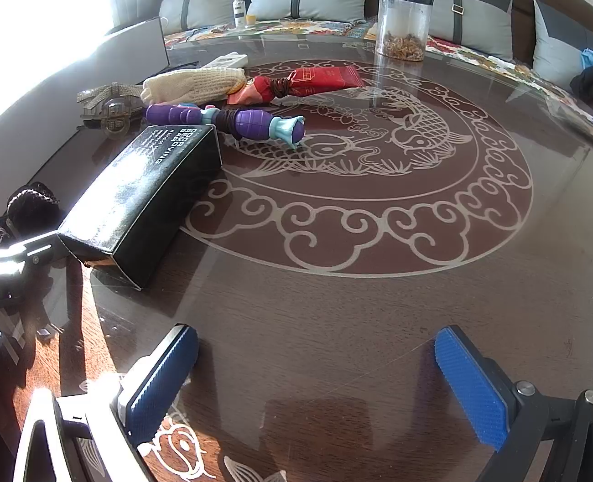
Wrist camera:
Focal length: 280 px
Prompt: I want to know how far the surface at (205, 257) is from the camera. Give it in mm. Leave out the unit.
Response: 140

Prompt: Compute the depth of the surface at (193, 43) in camera coordinates. Give it in mm. Leave out the unit.
Response: 509

Prompt: What depth would a depth sensor at the camera report for the surface at (278, 278), in mm? Leave out the unit.
Response: 131

Prompt: How far away does the surface at (219, 212) sit from the point where this was shot, in mm? Leave out the unit.
Response: 159

Prompt: need distance the surface at (205, 257) to the surface at (383, 387)
Give it in mm. Leave out the unit.
Response: 105

